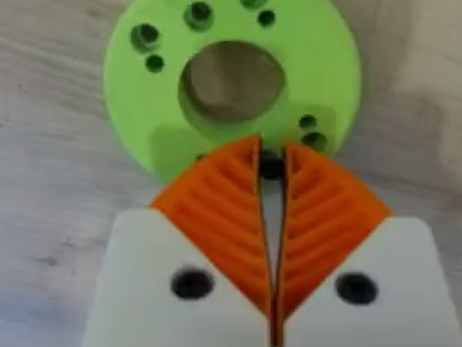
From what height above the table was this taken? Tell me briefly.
It's 20.5 centimeters up.
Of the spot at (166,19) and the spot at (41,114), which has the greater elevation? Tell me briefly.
The spot at (166,19) is higher.
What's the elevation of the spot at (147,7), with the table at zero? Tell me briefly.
Its height is 2.0 centimeters.
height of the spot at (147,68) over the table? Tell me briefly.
It's 2.1 centimeters up.
